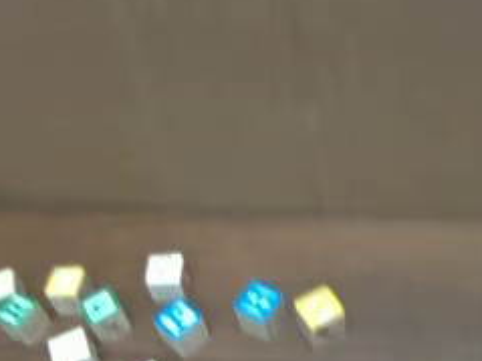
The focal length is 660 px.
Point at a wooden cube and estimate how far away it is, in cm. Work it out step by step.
Position in the image: (321, 315)
Endpoints: (309, 291), (332, 338)
Apparent size = √((332 - 309)² + (338 - 291)²) = 52 px
Physical size ≈ 4.1 cm
Distance = focal length · physical size / apparent size = 660 · 4.1 / 52 = 52.0 cm
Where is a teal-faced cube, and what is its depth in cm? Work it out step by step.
Position in the image: (178, 321)
Endpoints: (164, 309), (201, 346)
Apparent size = √((201 - 164)² + (346 - 309)²) = 52 px
Physical size ≈ 4.3 cm
Distance = focal length · physical size / apparent size = 660 · 4.3 / 52 = 54.6 cm
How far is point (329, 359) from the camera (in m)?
0.513
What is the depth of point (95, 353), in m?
0.551
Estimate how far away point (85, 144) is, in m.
0.623
